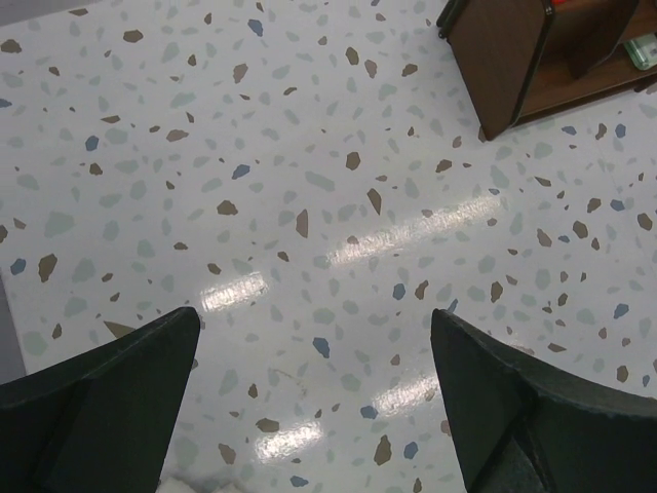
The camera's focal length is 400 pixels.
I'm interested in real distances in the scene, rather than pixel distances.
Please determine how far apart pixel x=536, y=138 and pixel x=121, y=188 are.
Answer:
~417 mm
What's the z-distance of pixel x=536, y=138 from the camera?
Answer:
~412 mm
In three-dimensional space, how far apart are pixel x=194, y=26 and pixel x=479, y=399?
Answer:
~442 mm
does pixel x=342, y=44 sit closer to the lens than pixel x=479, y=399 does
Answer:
no
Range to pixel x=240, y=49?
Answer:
~404 mm
